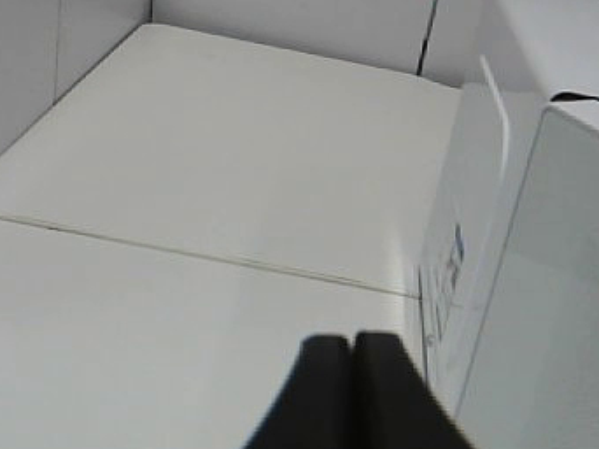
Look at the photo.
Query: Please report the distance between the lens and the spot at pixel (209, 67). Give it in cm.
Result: 86.0 centimeters
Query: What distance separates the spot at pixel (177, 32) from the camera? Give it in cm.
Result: 93.8 centimeters
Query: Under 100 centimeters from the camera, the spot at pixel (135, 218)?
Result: yes
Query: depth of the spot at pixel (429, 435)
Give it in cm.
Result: 9.0 centimeters
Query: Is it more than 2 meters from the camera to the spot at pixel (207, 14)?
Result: no
